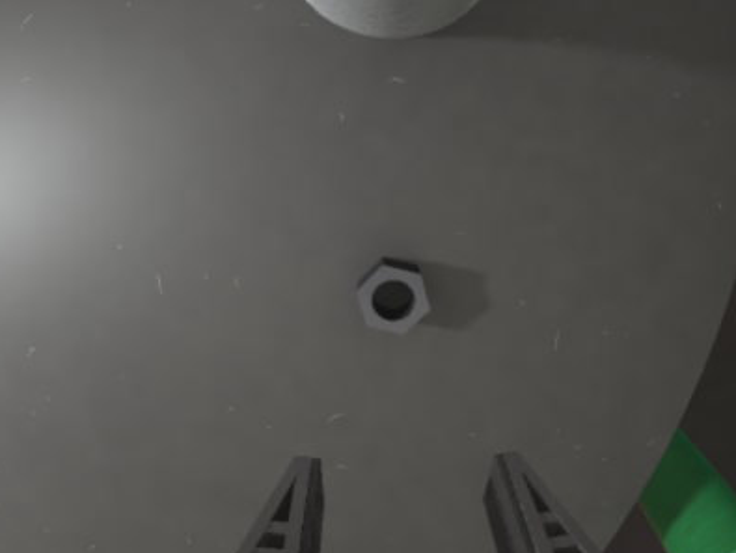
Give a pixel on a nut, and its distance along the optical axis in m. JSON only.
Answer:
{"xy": [397, 315], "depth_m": 0.174}

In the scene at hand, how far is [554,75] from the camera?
0.497 ft

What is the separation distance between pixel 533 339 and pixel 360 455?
0.10 m

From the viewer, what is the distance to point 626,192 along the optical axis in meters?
0.16

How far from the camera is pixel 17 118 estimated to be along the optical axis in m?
0.16

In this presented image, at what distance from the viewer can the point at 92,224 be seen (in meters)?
0.18

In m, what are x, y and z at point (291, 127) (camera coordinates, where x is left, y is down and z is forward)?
(0.030, -0.059, 0.162)

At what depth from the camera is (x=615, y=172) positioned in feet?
0.53

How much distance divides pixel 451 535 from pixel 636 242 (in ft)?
0.62

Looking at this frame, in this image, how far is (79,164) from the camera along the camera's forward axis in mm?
167

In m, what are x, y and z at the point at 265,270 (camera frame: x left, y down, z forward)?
(0.043, -0.002, 0.179)

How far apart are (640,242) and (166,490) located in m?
0.29

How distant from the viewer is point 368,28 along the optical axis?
0.14 m

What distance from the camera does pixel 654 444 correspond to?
201mm

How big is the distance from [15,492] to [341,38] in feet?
1.30
